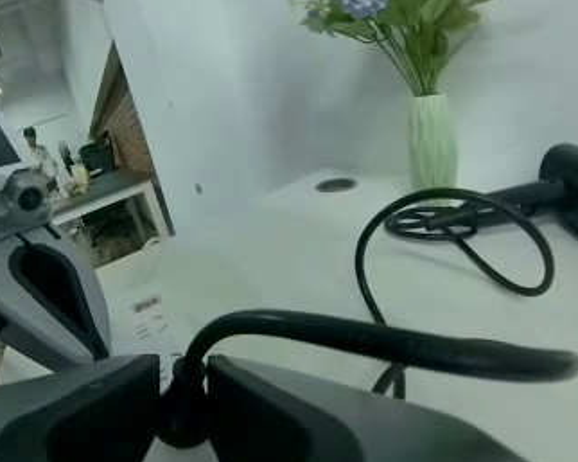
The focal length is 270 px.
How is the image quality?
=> The image is somewhat soft and low in resolution, with a cool, slightly green tint.
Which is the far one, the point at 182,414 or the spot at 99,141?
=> spot at 99,141
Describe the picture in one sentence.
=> A robot gripper holds a black cable over a white table with a vase of flowers and a black hair-dryer-like device on it, while a person stands in the background on the left.
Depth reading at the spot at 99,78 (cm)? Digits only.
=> 138.7
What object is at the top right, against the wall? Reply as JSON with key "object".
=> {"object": "pale green vase with flowers"}
